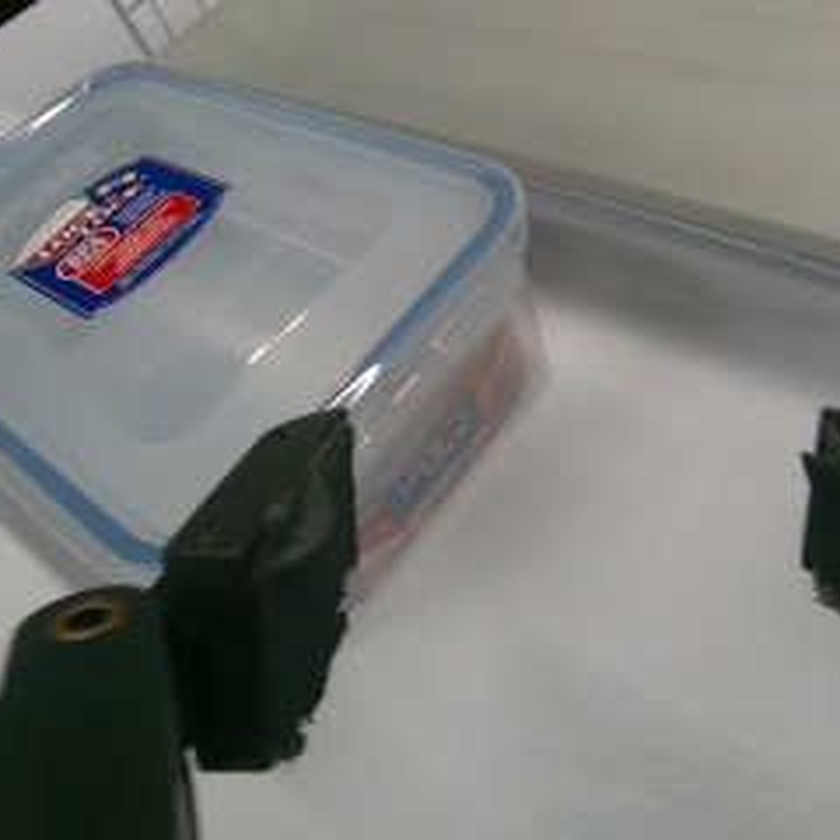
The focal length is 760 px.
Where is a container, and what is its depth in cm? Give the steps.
Pixel: (211, 264)
Endpoints: (29, 506), (390, 135)
Span in pixels = √((390 - 29)² + (506 - 135)²) = 518 px
True span ≈ 12.7 cm
Depth = focal length · true span / span in pixels = 760 · 12.7 / 518 = 18.6 cm
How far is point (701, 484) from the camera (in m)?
0.207
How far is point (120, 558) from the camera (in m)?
0.150
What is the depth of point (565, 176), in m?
0.271
